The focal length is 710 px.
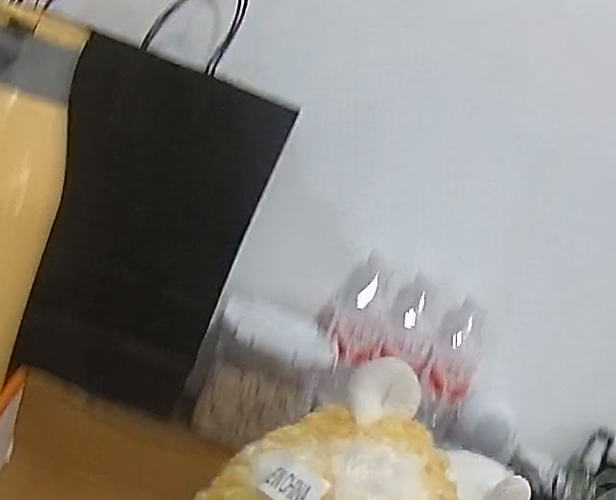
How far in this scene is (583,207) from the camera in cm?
85.0

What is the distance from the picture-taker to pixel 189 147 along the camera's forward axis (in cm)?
65.2

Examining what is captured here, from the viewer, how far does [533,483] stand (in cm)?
81.0

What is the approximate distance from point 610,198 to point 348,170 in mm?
344

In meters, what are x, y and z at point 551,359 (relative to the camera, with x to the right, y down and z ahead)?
(0.315, 0.134, 0.876)

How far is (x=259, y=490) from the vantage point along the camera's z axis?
0.118 meters

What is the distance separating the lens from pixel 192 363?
67.3 centimetres

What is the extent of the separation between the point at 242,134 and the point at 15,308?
254 millimetres

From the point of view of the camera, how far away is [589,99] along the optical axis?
828mm

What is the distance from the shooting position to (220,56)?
2.339 feet

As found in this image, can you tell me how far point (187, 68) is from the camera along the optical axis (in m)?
0.646

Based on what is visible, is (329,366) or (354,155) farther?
(354,155)

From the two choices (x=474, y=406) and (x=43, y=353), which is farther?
(x=474, y=406)

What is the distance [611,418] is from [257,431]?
53.1 centimetres

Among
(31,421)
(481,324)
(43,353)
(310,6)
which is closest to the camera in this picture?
(31,421)

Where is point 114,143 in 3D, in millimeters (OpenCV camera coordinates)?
(-178, -104, 644)

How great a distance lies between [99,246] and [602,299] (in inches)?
24.50

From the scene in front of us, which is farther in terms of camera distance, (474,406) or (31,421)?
(474,406)

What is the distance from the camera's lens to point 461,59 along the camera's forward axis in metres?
0.794

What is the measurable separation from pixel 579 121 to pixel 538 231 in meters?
0.150

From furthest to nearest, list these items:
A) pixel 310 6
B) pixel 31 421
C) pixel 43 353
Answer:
pixel 310 6, pixel 43 353, pixel 31 421

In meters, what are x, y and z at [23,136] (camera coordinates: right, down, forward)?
(-0.212, -0.092, 0.505)

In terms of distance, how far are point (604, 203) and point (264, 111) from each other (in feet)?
1.520
